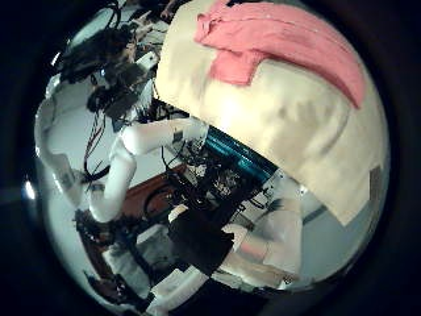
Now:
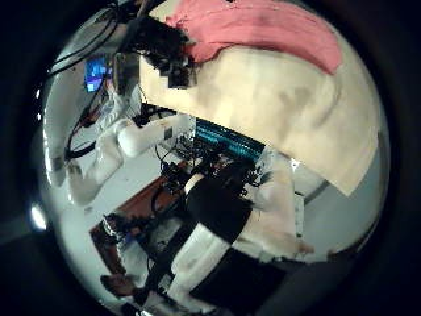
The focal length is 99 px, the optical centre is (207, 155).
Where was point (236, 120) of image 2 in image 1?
[253, 137]
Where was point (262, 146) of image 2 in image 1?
[274, 168]
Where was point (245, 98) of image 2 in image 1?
[268, 115]
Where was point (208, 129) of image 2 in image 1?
[220, 140]
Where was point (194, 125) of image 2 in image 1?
[205, 133]
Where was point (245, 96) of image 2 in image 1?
[268, 114]
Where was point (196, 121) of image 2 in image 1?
[209, 129]
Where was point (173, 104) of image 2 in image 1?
[186, 106]
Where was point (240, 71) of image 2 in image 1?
[267, 86]
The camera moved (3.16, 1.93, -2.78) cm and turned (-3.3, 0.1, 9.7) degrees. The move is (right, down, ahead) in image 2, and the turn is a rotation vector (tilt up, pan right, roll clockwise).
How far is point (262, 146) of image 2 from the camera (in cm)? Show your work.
Same point in image 1: (274, 168)
Lens distortion: too large to triangulate
Depth: about 33.3 cm
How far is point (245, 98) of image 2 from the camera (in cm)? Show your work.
Same point in image 1: (268, 115)
Lens distortion: too large to triangulate
Depth: about 25.0 cm
